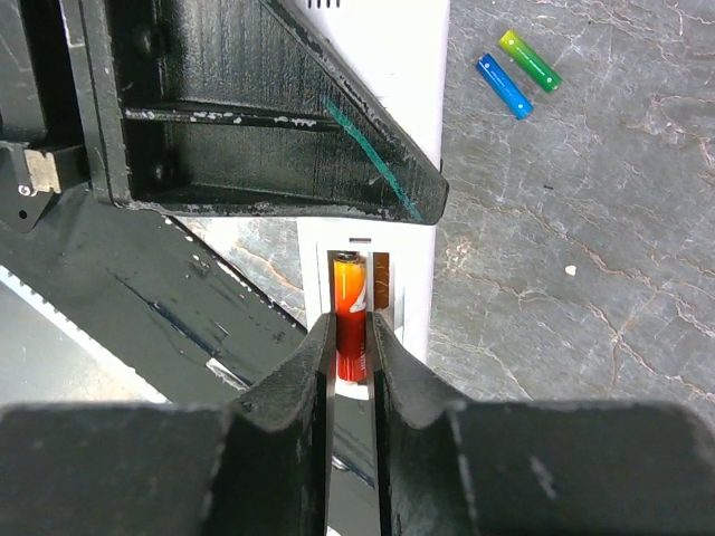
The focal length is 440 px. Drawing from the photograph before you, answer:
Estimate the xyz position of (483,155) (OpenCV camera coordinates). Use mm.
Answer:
(80, -71, 273)

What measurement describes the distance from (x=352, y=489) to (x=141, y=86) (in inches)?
12.52

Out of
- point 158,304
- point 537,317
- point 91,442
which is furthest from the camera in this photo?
point 158,304

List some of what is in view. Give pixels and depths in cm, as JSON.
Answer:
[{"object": "orange-red cylindrical battery", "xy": [350, 293], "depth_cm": 14.0}]

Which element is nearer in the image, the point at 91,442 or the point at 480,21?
the point at 91,442

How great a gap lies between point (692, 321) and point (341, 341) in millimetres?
259

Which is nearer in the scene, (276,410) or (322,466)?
(276,410)

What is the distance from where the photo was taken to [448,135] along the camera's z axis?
0.273 meters

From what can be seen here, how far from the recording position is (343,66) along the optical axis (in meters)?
0.101

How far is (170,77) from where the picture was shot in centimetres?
10.5

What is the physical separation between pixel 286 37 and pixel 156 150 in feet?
0.138

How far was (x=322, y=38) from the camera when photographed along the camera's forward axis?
10.1cm

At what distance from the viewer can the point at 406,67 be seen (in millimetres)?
108

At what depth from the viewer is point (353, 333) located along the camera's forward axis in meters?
0.145

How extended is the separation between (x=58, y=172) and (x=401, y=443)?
0.092 metres

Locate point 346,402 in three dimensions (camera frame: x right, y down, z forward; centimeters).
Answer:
(-0.6, 9.8, 32.0)

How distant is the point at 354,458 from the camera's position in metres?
0.328

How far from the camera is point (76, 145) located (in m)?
0.100
